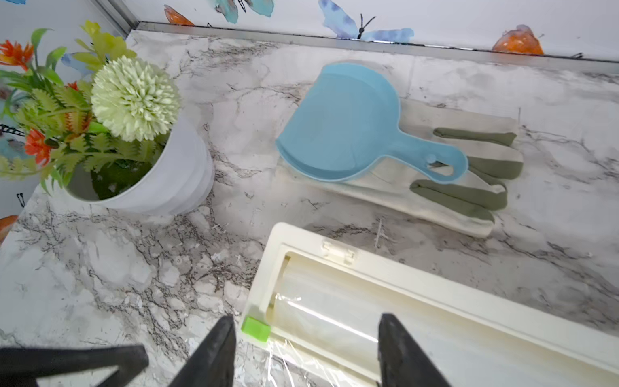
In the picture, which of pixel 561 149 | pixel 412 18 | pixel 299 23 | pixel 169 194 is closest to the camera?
pixel 169 194

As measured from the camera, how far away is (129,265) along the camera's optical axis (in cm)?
34.1

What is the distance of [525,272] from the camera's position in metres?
0.27

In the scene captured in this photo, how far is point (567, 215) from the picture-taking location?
27.8 cm

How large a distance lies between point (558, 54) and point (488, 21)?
3.75 inches

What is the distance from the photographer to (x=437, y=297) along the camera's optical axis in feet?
0.67

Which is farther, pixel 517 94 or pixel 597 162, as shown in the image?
pixel 517 94

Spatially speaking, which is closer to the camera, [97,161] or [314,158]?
[97,161]

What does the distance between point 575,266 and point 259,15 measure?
1.616 feet

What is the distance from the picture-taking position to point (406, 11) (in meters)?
0.35

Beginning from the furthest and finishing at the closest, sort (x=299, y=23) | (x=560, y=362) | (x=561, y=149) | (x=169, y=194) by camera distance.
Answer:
(x=299, y=23) > (x=561, y=149) > (x=169, y=194) > (x=560, y=362)

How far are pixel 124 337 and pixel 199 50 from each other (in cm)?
39.9

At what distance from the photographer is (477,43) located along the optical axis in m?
0.35

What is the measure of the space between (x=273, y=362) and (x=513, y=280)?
24.2 cm

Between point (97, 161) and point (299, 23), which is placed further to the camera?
point (299, 23)

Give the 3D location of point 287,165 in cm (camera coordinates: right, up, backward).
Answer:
(-2.8, 3.3, -33.7)

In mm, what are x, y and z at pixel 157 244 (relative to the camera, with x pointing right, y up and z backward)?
(-195, -60, -343)

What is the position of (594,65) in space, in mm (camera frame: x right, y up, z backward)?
(329, 138, -321)

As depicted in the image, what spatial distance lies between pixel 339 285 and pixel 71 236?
1.262ft

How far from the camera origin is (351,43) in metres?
0.40

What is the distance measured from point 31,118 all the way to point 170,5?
0.37m

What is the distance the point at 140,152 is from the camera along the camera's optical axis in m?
0.24

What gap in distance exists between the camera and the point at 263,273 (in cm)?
22.8
